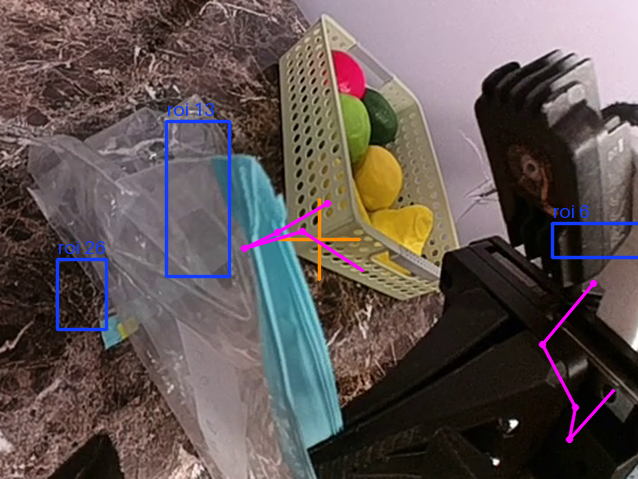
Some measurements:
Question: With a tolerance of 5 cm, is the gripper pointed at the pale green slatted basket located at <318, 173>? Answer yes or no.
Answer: no

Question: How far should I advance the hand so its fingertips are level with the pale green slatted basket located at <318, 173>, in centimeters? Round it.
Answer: about 33 cm

